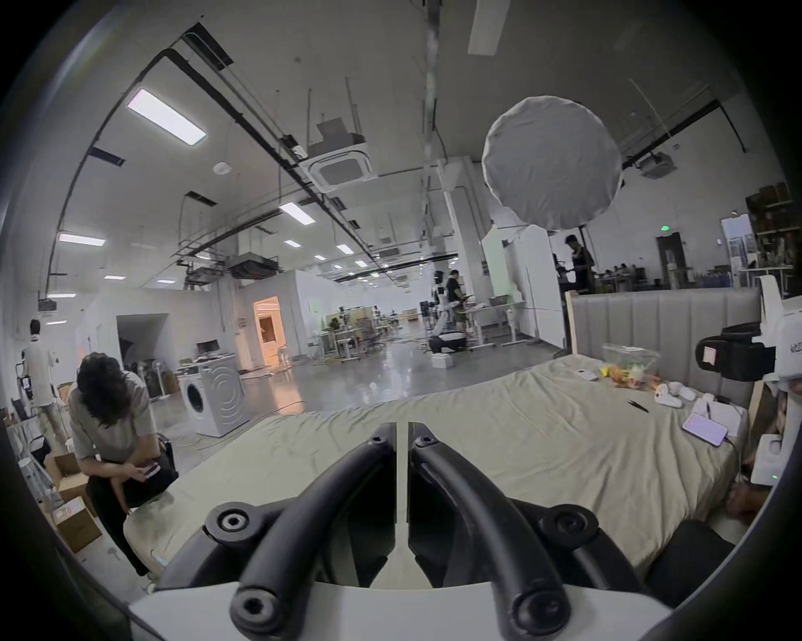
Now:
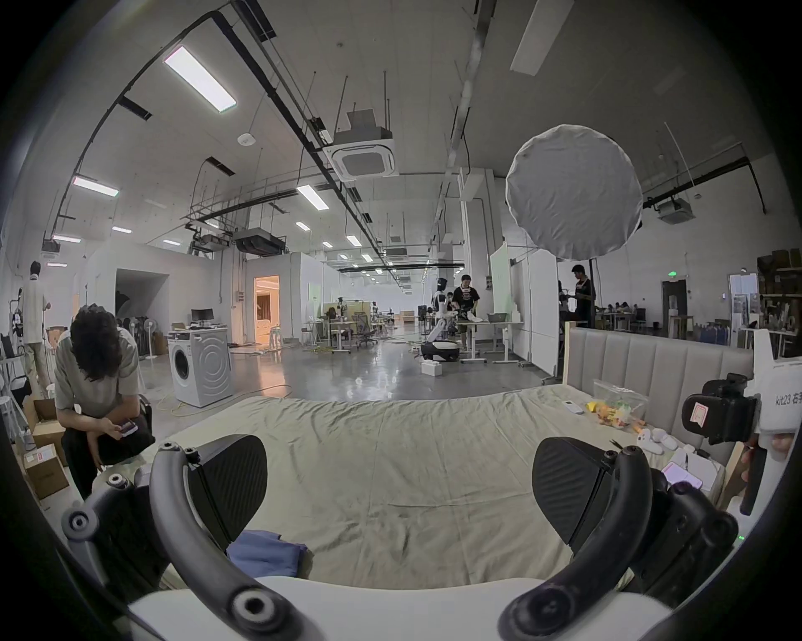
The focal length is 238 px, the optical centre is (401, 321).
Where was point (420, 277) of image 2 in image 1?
[417, 274]
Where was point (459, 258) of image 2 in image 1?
[451, 248]
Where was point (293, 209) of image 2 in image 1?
[279, 228]
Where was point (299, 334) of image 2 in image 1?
[306, 350]
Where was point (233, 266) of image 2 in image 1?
[230, 294]
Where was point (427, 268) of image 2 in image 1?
[422, 264]
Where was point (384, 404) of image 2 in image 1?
[398, 403]
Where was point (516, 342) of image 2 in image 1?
[521, 322]
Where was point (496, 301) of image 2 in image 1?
[495, 284]
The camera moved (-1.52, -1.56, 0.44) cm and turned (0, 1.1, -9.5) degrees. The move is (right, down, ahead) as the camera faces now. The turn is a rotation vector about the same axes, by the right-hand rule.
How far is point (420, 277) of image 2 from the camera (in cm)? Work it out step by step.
In image 1: (417, 274)
Lens distortion: small
Corrected for the turn = (417, 274) rotated by (0, -1.1, 9.5) degrees = (420, 277)
Disparity in x = 420 − 420 = 0 px, too small to triangulate
Depth by eye ≈ 778.2 cm
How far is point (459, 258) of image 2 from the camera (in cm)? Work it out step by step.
In image 1: (451, 248)
Lens distortion: small
Corrected for the turn = (451, 248) rotated by (0, -1.1, 9.5) degrees = (458, 257)
Disparity in x = 458 − 459 = -1 px, too small to triangulate
Depth by eye ≈ 756.3 cm
